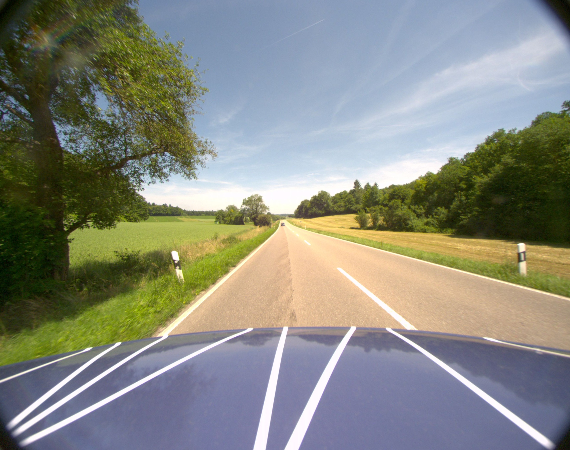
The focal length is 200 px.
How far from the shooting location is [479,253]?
16.7 m

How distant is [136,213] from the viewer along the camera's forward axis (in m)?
6.89

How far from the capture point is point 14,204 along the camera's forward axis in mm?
4648

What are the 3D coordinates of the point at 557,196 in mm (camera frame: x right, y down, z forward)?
(35050, -3914, 25821)

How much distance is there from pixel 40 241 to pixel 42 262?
60cm

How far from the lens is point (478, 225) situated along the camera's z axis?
37.4 meters

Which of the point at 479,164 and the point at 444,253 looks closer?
the point at 444,253

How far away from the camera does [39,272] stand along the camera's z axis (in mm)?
5534

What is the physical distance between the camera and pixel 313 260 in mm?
9085

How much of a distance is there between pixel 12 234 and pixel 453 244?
1194 inches

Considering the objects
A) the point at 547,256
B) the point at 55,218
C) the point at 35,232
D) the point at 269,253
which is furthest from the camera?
the point at 547,256

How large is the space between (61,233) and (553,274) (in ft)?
66.8

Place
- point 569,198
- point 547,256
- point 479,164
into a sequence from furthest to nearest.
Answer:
point 479,164, point 569,198, point 547,256

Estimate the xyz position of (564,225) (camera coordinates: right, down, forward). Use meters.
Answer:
(37.94, -0.26, 27.25)

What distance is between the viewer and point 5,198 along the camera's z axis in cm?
501

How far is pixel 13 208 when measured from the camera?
18.0 feet

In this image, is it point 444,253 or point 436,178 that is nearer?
point 444,253

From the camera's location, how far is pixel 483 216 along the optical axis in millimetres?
37749

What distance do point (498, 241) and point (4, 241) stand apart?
44006mm

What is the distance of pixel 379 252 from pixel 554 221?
33.1 metres

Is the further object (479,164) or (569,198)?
(479,164)

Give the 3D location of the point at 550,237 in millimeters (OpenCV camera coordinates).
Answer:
(36187, 1366, 27362)

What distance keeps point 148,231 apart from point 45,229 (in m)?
29.2
